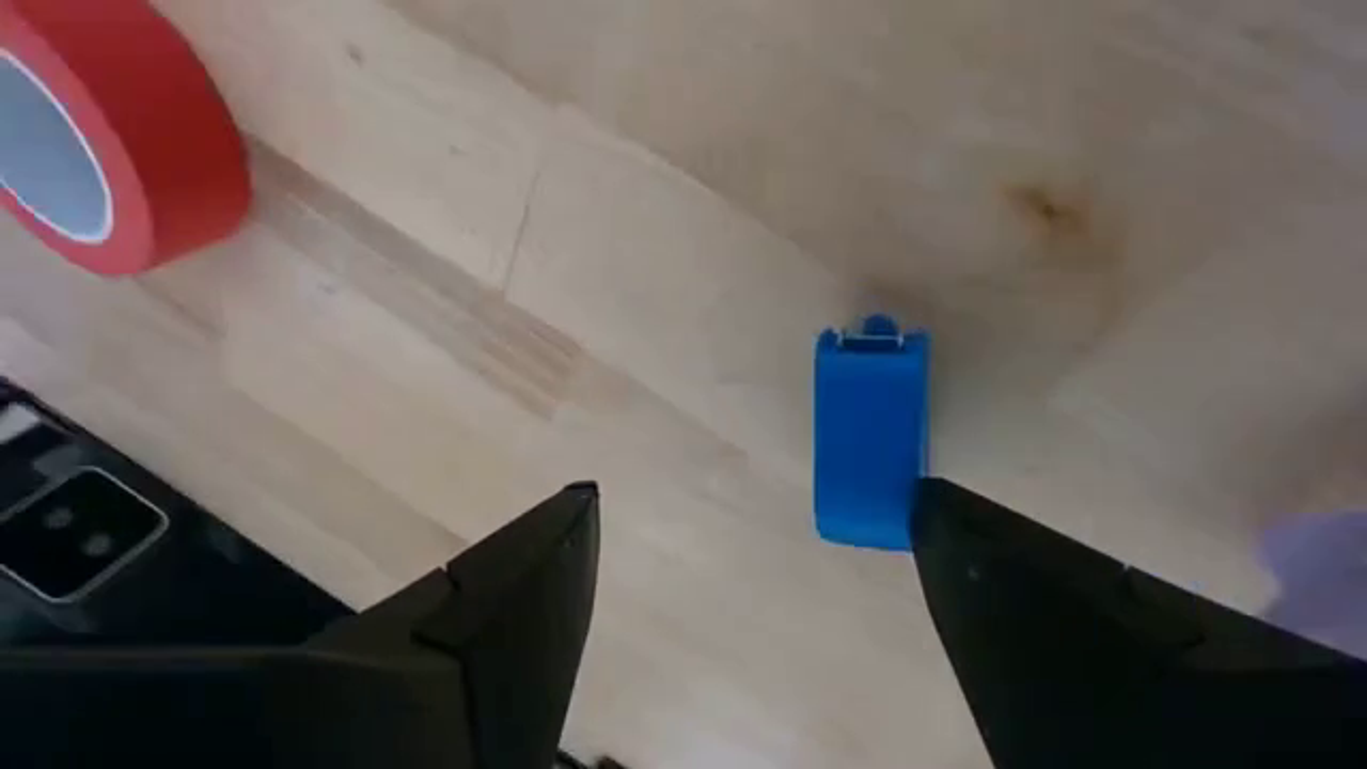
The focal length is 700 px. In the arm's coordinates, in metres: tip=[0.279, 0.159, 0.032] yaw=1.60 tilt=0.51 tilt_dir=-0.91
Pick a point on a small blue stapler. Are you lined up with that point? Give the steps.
Small blue stapler: pixel (870, 434)
Where the gripper would land: (811, 388)
Offset right in the picture ≈ 0.014 m
Offset up in the picture ≈ 0.008 m, after correcting for the viewing angle (in raw pixels, the point is below the landing spot)
Picture right, in the arm's axes = (cos(yaw), sin(yaw)) = (cos(1.60), sin(1.60)) = (-0.029, 1.000)
Picture up, in the arm's axes = (-sin(yaw), cos(yaw)) = (-1.000, -0.029)
Move = offset right * picture right + offset up * picture up = 0.014 * (-0.029, 1.000) + 0.008 * (-1.000, -0.029) = (-0.008, 0.014) m
Goal = tip + move = (0.279, 0.159) + (-0.008, 0.014) = (0.271, 0.173) m
Length of the move = sqrt((-0.008)^2 + 0.014^2) = 0.016 m
Lined up (within 0.02 m)? 0.016 < 0.02, so yes
